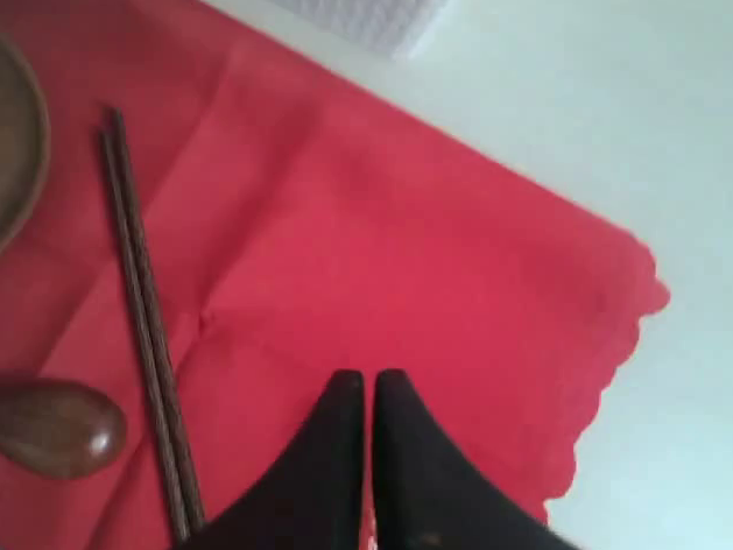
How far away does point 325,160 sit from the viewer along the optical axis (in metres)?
0.280

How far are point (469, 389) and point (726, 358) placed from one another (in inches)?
5.90

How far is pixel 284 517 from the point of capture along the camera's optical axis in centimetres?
6.8

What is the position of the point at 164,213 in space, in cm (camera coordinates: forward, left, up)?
(27.1, 9.5, 2.9)

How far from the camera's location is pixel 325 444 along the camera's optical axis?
0.087 meters

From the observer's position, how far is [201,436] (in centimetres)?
26.7

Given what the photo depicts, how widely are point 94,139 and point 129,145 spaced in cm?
1.6

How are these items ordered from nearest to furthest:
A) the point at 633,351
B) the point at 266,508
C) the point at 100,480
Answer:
the point at 266,508 → the point at 100,480 → the point at 633,351

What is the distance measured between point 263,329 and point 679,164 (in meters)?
0.246

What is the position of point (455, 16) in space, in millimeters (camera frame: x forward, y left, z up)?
(309, -48, 140)

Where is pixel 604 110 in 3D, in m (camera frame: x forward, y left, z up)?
(0.318, -0.132, 0.092)

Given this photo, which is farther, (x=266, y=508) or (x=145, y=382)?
(x=145, y=382)

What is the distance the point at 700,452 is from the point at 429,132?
0.222m

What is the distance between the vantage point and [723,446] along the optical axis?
0.314 metres

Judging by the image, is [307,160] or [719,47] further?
[719,47]

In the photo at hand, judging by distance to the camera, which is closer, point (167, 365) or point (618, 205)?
point (167, 365)

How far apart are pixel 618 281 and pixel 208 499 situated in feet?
0.739

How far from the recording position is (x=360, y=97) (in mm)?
282

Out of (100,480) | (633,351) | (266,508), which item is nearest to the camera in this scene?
(266,508)

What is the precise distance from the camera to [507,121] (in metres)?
0.308

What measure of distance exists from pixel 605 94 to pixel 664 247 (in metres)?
0.091

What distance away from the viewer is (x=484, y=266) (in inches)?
11.38

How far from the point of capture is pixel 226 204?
0.275 meters
